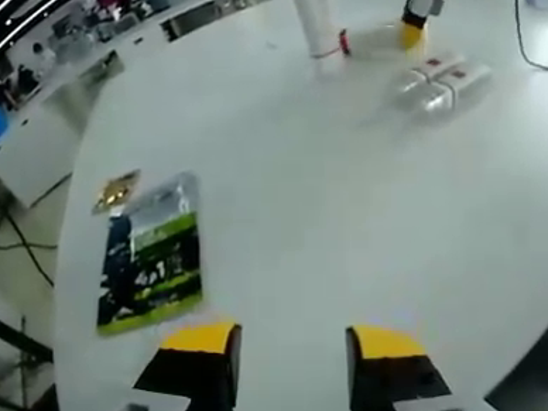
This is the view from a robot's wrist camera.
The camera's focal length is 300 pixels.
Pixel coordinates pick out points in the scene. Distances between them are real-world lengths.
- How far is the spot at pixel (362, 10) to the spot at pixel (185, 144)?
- About 52.4 centimeters.
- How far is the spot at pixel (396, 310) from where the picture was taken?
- About 16.3 centimeters.
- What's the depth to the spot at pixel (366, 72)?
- About 35.0 centimeters.
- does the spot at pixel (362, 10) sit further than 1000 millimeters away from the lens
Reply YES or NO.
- NO.
